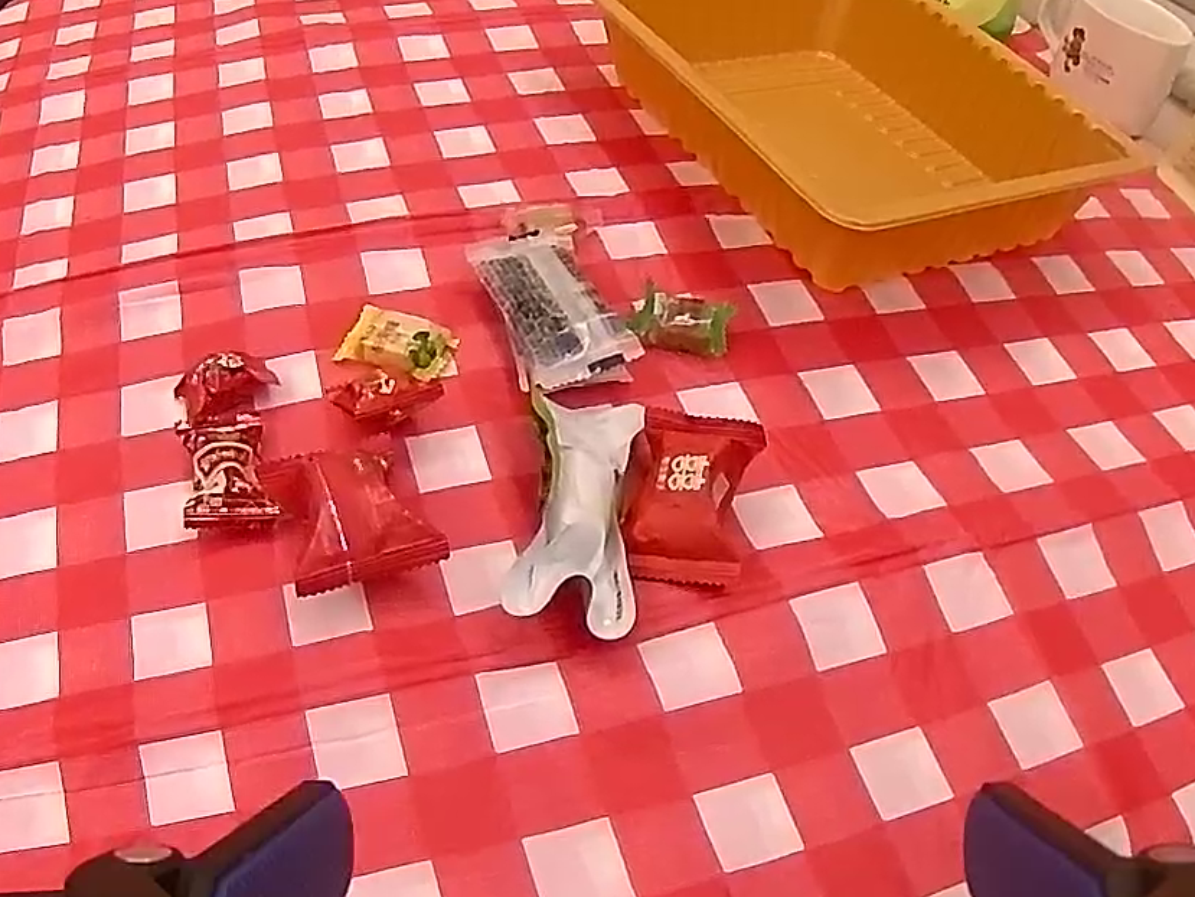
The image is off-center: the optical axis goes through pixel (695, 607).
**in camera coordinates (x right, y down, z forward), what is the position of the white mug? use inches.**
[11.4, -12.4, 23.2]

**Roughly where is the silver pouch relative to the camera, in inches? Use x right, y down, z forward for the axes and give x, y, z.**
[-1.1, -0.1, 14.0]

